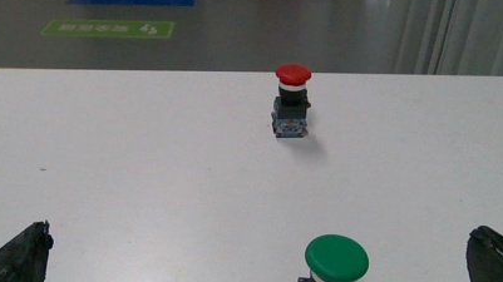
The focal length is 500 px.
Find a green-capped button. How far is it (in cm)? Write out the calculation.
Location: (336, 258)
Endpoints: (306, 259), (368, 259)
Apparent size = 368 - 306 = 62 px
Physical size ≈ 3.6 cm
Distance = focal length · physical size / apparent size = 500 · 3.6 / 62 = 29.0 cm
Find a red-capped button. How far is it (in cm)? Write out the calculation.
Location: (291, 74)
Endpoints: (276, 75), (311, 75)
Apparent size = 311 - 276 = 35 px
Physical size ≈ 3.7 cm
Distance = focal length · physical size / apparent size = 500 · 3.7 / 35 = 52.9 cm
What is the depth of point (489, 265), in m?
0.091
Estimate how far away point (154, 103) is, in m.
0.624
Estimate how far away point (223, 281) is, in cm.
38.0
